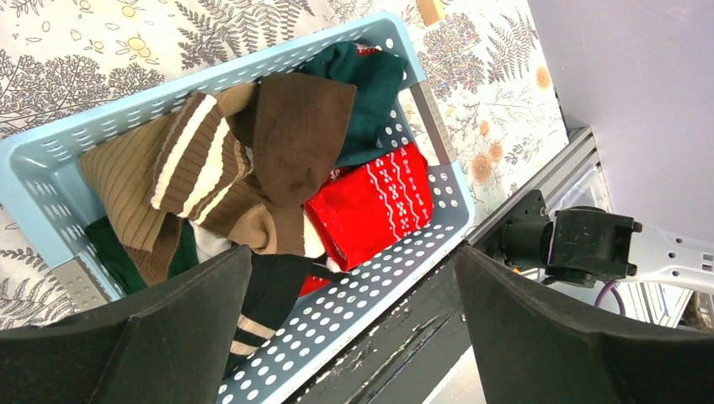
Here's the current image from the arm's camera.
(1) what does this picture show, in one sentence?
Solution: a gripper's view of a light blue basket full of colorful knit items sitting on a botanical print surface.
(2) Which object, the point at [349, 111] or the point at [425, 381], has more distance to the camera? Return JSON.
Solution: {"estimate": "point at [425, 381]"}
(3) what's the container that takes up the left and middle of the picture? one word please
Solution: basket
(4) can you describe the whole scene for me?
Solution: a light blue plastic basket with holes in it holds a jumble of knit fabric items in brown, dark green, black and red. it's on a surface with a floral and leaf pattern, and two dark gripper fingers reach in from the bottom. on the right there's a plain pale surface and part of some black and white machinery.
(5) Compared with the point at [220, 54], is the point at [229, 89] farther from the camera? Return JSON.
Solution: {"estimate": false}
